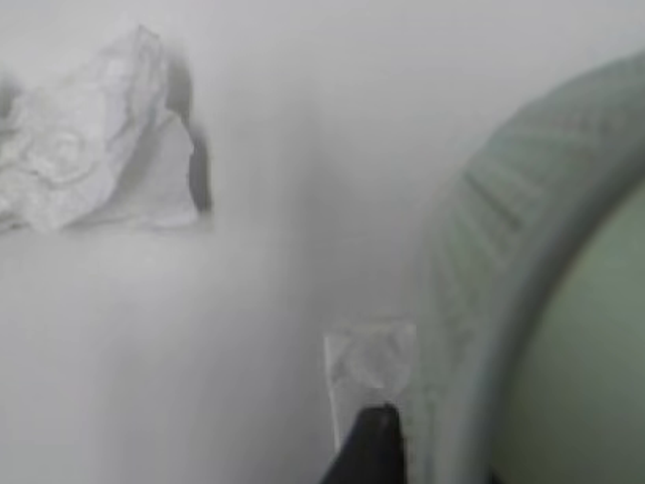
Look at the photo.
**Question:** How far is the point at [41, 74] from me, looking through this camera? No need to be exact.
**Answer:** The point at [41, 74] lies at roughly 8 inches from the camera.

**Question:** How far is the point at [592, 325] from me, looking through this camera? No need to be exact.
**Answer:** The point at [592, 325] lies at roughly 6 inches from the camera.

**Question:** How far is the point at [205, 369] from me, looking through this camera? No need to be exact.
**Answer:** The point at [205, 369] lies at roughly 8 inches from the camera.

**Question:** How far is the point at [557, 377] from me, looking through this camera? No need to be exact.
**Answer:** The point at [557, 377] lies at roughly 6 inches from the camera.

